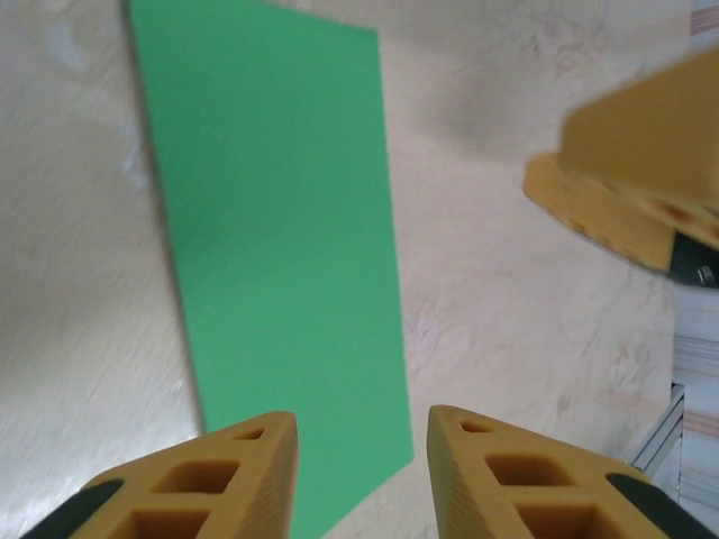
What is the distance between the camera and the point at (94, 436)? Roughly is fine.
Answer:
The point at (94, 436) sits about 12 centimetres away.
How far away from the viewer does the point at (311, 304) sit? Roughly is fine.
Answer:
Roughly 17 centimetres from the viewpoint.
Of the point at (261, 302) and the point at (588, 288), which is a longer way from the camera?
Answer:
Looks like the point at (588, 288).
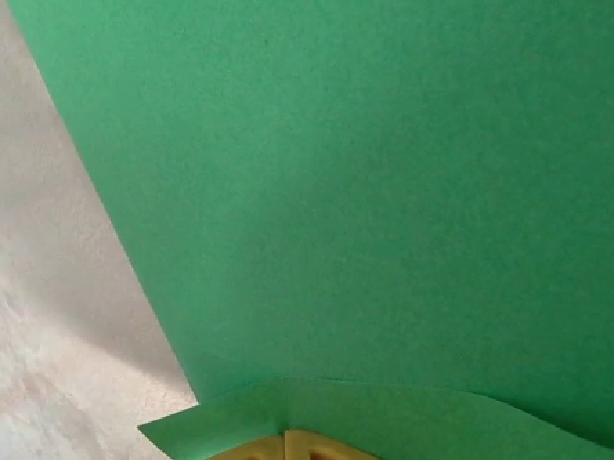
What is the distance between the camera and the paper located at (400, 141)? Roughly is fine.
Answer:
The paper located at (400, 141) sits about 5 centimetres away.
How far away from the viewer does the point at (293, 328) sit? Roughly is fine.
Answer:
Roughly 8 centimetres from the viewpoint.
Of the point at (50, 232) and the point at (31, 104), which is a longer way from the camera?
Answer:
Looks like the point at (50, 232).
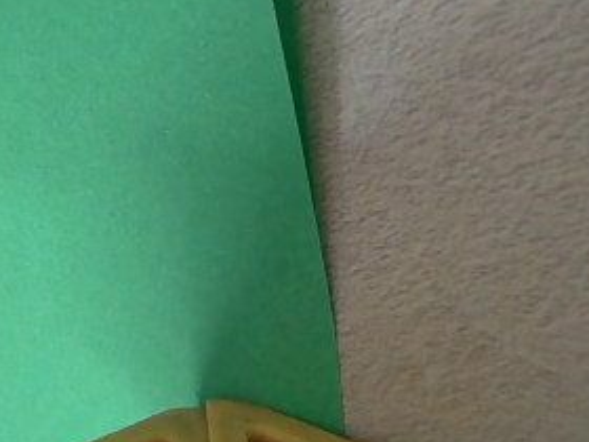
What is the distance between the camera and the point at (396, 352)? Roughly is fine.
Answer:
The point at (396, 352) sits about 8 centimetres away.
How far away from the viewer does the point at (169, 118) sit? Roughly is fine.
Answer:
Roughly 7 centimetres from the viewpoint.
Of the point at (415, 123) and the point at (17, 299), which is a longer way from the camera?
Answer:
Looks like the point at (17, 299).
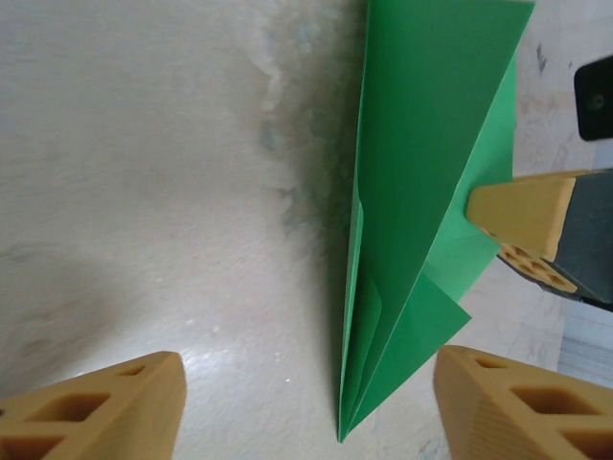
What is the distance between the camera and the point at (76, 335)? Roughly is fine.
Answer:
The point at (76, 335) sits about 10 centimetres away.
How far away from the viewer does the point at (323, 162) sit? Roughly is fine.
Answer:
Roughly 15 centimetres from the viewpoint.
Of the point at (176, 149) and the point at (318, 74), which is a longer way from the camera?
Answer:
Looks like the point at (318, 74).
